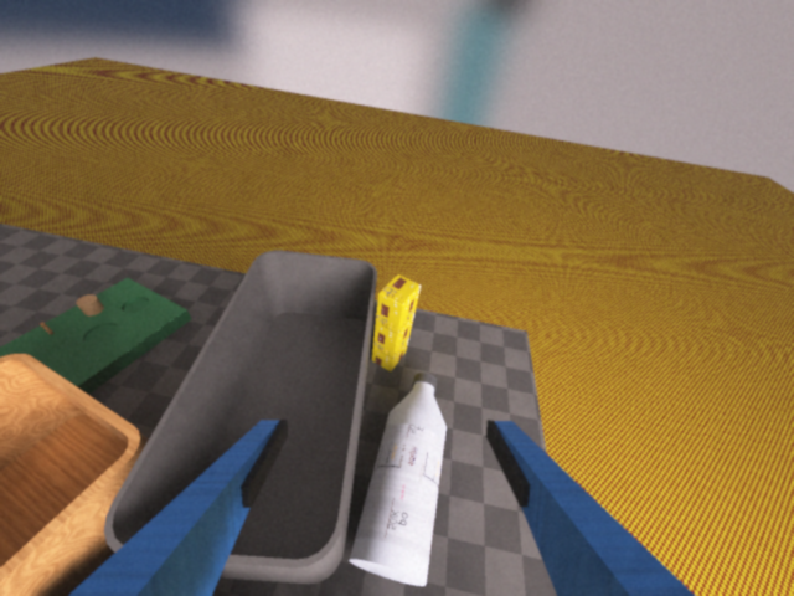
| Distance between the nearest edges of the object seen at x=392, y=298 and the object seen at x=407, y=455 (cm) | 3.8 |
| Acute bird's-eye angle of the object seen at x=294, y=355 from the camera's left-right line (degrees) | 87 |
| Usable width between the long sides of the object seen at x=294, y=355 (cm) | 15.0 |
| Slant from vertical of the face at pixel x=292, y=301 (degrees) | 0 |
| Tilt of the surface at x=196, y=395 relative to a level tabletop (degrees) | 90 |
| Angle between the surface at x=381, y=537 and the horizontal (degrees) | 22 |
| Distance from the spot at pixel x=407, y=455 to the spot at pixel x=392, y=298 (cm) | 16.3 |
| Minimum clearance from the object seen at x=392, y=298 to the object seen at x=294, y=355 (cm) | 0.5 |
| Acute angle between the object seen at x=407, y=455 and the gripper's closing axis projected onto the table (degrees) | 76 |
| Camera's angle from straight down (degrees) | 46 |
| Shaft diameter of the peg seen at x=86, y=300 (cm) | 2.2 |
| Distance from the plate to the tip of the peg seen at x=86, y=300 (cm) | 1.9 |
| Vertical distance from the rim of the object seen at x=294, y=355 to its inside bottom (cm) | 11.8 |
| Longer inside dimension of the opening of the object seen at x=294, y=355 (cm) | 31.4 |
